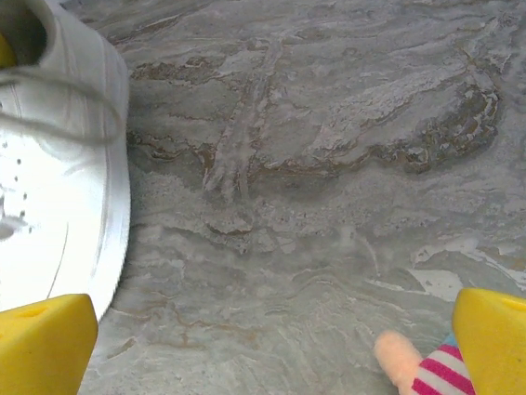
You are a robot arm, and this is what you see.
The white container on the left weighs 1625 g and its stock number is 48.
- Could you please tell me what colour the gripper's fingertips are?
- The gripper's fingertips are yellow.
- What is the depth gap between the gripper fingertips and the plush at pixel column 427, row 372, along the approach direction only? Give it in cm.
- 5.3 cm
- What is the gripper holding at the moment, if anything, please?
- Nothing
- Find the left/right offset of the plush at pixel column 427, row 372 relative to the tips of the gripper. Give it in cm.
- right: 8.0 cm
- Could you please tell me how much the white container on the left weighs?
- The white container weighs 1625 g.
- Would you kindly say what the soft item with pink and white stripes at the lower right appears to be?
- A plush toy or doll
